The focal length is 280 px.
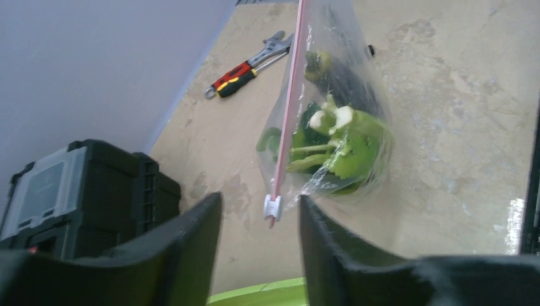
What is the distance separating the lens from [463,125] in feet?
1.404

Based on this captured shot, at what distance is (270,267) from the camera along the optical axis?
441mm

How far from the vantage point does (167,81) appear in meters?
0.686

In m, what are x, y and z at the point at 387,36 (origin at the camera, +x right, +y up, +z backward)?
(0.233, 0.240, -0.557)

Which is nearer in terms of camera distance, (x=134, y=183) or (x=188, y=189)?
(x=134, y=183)

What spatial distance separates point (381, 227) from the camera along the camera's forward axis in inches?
16.08

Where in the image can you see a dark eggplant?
(344, 80)

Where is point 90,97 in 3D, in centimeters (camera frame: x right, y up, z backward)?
(-36.7, 11.4, -54.6)

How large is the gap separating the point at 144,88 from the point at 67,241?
0.402 metres

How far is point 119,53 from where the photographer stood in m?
0.575

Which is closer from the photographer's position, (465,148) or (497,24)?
(465,148)

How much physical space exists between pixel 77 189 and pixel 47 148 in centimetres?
20.6

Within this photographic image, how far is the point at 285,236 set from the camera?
454mm

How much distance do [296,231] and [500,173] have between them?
12.08 inches

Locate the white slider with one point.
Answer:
[272, 207]

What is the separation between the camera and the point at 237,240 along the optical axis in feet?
1.583

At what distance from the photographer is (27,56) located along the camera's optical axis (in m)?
0.452

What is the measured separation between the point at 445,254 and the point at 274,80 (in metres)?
0.452

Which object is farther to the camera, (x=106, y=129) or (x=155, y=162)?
(x=106, y=129)
